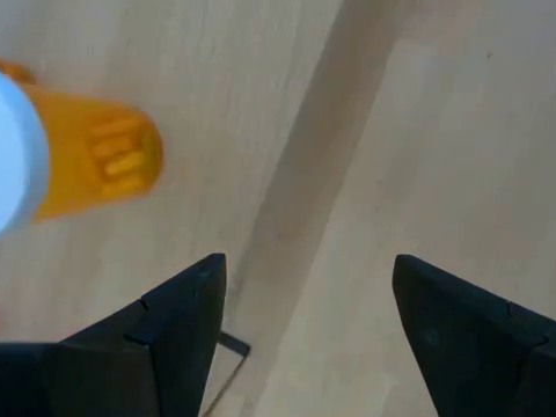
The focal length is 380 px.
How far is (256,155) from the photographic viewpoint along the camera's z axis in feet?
0.48

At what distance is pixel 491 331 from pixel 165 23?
0.495ft

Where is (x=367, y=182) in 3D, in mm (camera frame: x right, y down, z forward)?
(66, -19, 278)

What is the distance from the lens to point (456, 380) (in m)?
0.08

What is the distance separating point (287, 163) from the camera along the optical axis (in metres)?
0.29

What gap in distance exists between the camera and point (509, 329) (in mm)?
64

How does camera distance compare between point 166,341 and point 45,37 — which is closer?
point 166,341

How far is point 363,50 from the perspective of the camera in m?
0.27

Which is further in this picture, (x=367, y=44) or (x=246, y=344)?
(x=246, y=344)

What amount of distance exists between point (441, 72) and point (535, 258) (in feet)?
0.47

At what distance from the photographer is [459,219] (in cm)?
26.5

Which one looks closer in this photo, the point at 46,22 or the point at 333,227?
the point at 46,22

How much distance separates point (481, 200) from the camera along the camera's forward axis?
0.851 ft

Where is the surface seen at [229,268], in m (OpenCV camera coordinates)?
(-0.020, 0.025, 0.157)

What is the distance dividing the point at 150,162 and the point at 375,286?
20.1 centimetres

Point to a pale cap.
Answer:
(28, 156)

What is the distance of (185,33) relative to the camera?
0.15 metres
